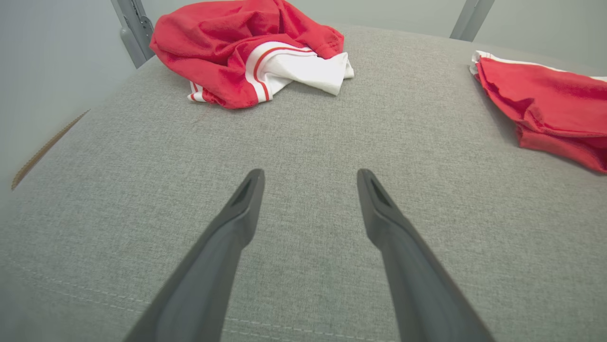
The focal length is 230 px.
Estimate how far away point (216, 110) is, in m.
0.229
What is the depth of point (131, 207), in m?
0.170
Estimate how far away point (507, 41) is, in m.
0.654
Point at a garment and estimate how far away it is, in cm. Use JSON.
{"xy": [245, 45], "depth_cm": 23.7}
